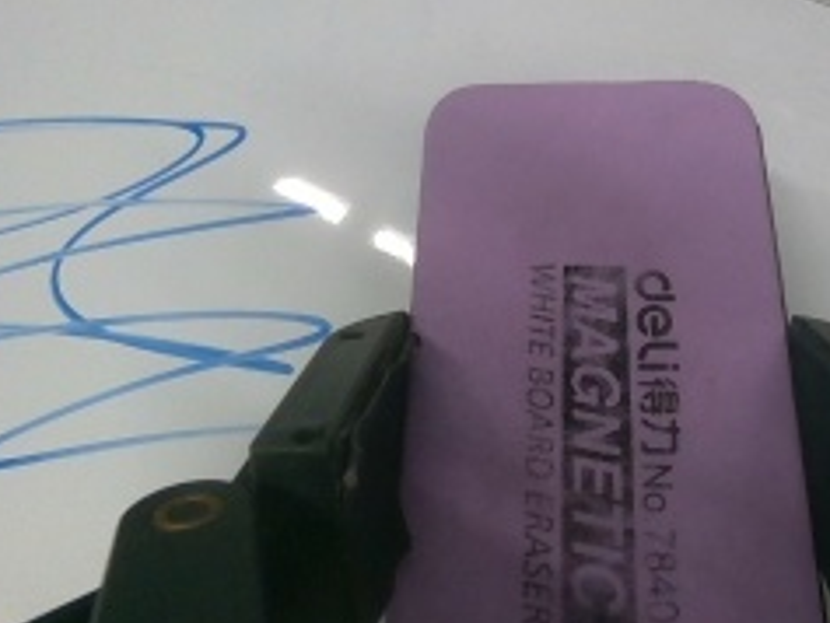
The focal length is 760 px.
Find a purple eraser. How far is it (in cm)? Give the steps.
Position in the image: (607, 621)
Opposite edges: (411, 420), (793, 420)
Apparent size = 793 - 411 = 382 px
Actual size ≈ 4.3 cm
Distance = focal length * actual size / apparent size = 760 * 4.3 / 382 = 8.6 cm
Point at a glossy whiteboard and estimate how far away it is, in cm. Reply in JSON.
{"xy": [64, 82], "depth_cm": 15.8}
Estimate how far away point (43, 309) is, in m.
0.137
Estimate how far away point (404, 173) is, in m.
0.146
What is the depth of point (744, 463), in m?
0.084
